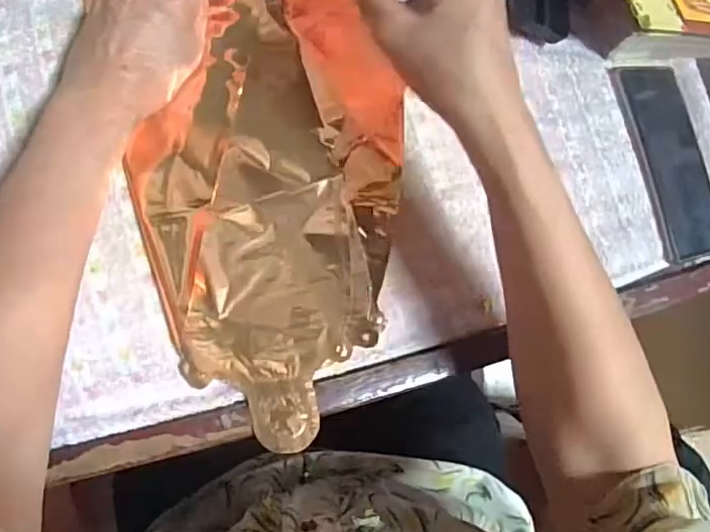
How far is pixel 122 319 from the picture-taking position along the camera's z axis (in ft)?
1.156

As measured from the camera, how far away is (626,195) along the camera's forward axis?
461mm

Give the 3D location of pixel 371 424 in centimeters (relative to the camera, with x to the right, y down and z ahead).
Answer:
(1.5, 13.3, 51.5)

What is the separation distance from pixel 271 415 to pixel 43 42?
29.0cm

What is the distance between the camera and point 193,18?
36.0cm

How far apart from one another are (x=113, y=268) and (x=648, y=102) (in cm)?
43.4

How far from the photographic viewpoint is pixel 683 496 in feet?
0.934

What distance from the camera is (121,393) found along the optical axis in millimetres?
343

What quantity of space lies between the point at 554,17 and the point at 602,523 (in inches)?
14.71

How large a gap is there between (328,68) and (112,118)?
0.486 feet

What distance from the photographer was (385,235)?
1.258ft

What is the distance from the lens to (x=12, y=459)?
233 mm

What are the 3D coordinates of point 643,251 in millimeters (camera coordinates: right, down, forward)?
(230, -17, 458)

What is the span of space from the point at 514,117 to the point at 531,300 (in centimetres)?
9.5

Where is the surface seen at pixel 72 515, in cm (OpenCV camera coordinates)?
(-45.5, 40.4, 87.9)

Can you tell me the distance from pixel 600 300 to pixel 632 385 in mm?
49

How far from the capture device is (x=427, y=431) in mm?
511

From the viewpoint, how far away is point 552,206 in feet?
1.009
